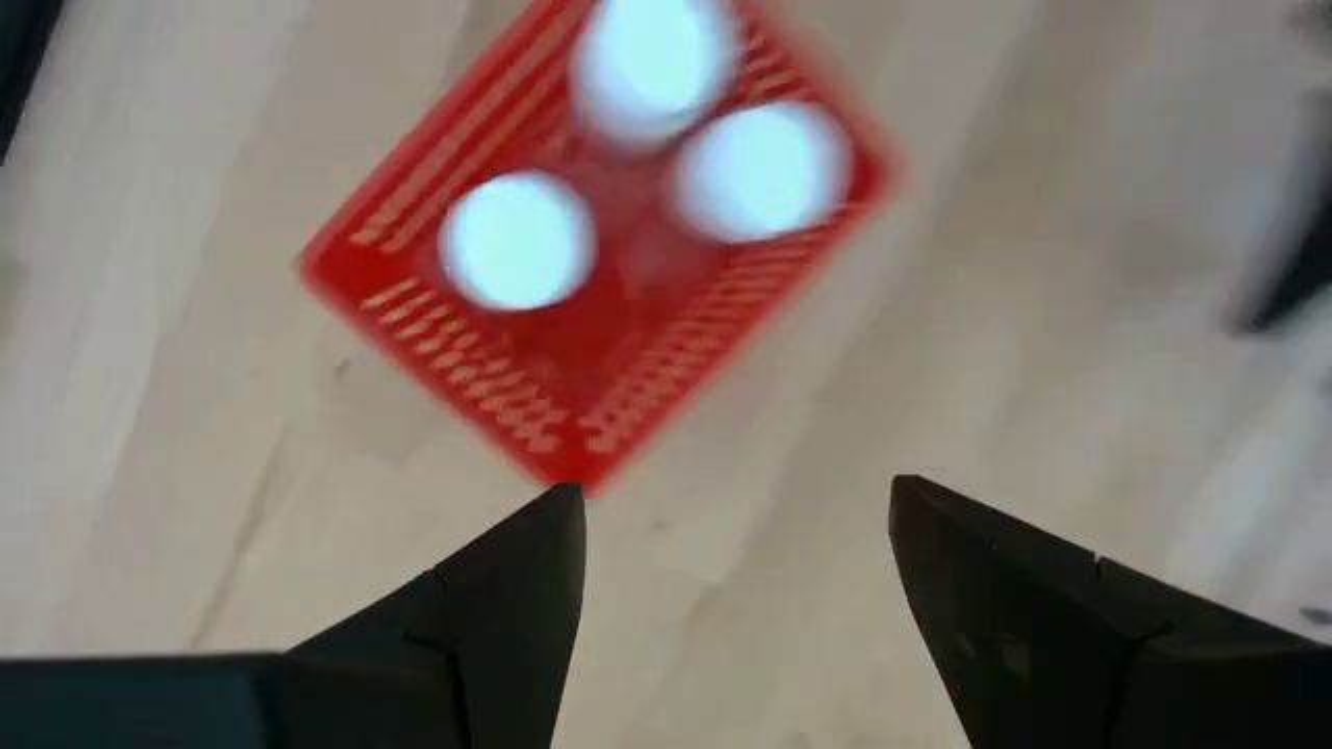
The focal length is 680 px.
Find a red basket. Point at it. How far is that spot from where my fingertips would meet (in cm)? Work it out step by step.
Where the fingertips would meet: at (734, 499), depth ≈ 11.0 cm
Red basket: at (567, 375), depth ≈ 26.3 cm
Forward = object depth - fingertip depth = 26.3 - 11.0 = 15.3 cm
Right of the fingertips ≈ -5.1 cm
Down from the fingertips ≈ -2.2 cm
Distance = sqrt(forward^2 + right^2 + down^2) = sqrt(15.3^2 + (-5.1)^2 + (-2.2)^2) = 16.3 cm
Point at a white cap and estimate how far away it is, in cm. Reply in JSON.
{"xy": [515, 231], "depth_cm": 19.6}
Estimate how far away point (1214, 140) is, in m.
0.289
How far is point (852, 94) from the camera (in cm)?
26.1
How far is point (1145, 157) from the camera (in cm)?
28.5
